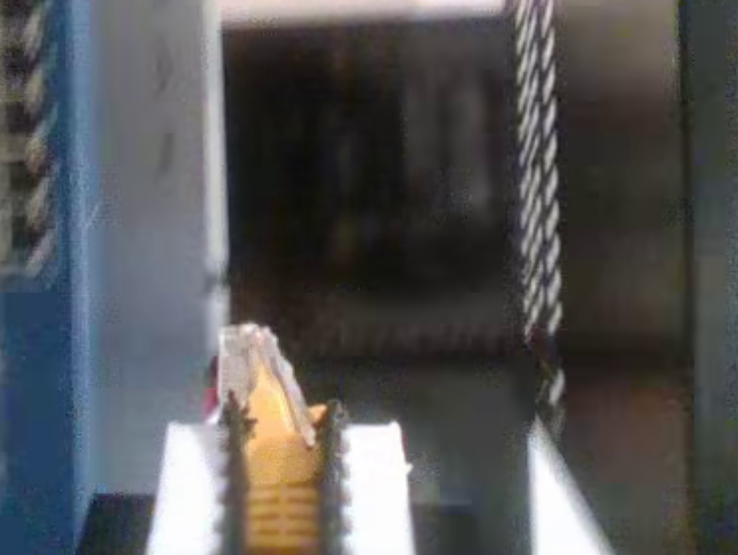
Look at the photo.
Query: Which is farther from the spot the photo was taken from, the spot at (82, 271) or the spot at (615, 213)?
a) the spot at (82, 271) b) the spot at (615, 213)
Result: b
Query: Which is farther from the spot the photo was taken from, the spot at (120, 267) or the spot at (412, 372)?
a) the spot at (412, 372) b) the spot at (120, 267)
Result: a
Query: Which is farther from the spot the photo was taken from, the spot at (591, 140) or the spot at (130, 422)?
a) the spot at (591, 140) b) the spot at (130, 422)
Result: a
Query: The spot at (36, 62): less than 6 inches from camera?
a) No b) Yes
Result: a
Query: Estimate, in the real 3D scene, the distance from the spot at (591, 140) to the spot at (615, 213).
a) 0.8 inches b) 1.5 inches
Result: b
